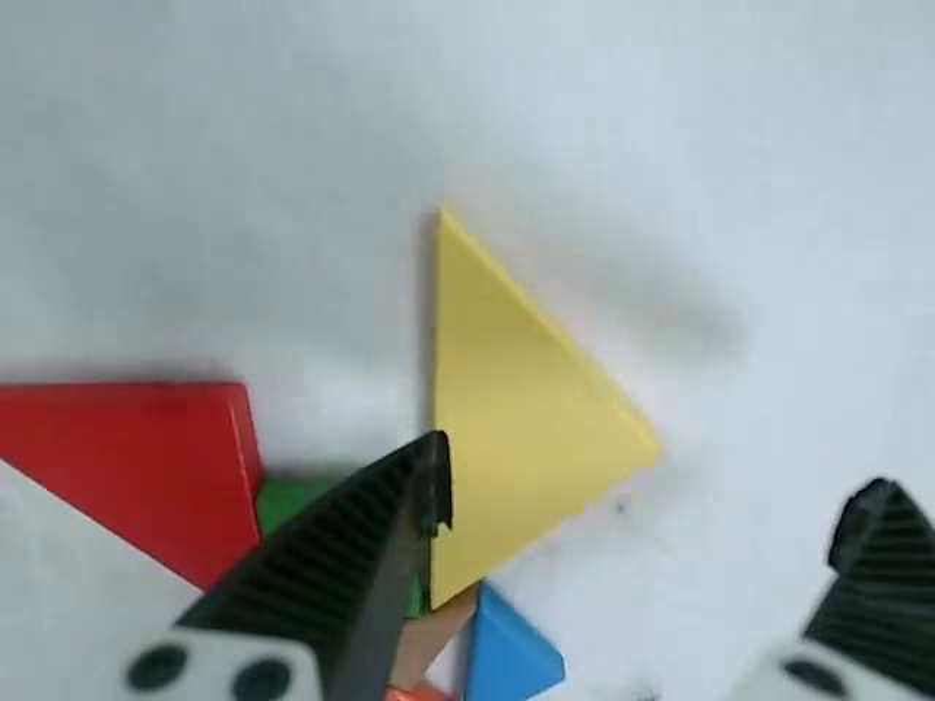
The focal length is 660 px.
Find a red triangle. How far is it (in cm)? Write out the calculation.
Position in the image: (139, 454)
Opposite edges: (41, 485), (257, 485)
Size in pixels = 257 - 41 = 216 px
True size ≈ 5.1 cm
Depth = focal length * true size / size in pixels = 660 * 5.1 / 216 = 15.6 cm
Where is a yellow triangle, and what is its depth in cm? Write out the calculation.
Position in the image: (519, 396)
Opposite edges: (429, 408), (638, 410)
Size in pixels = sqrt((638 - 429)^2 + (410 - 408)^2) = 209 px
True size ≈ 4.8 cm
Depth = focal length * true size / size in pixels = 660 * 4.8 / 209 = 15.2 cm
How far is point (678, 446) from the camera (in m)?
0.156
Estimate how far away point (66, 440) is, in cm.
15.2
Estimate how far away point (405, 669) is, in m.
0.179
